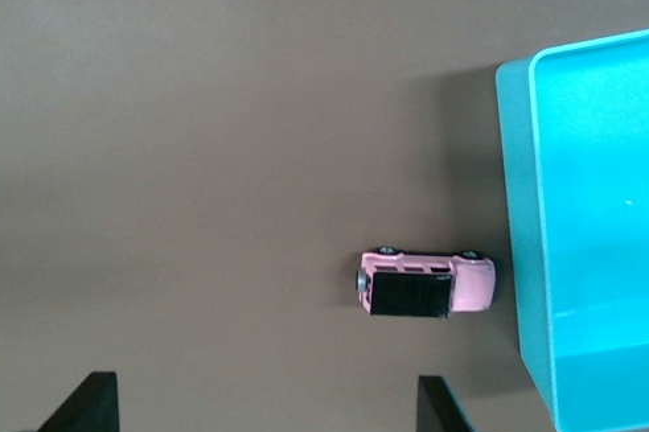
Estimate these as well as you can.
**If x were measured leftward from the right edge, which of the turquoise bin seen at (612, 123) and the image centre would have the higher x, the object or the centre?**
the centre

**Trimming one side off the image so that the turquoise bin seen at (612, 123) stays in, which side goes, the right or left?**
left

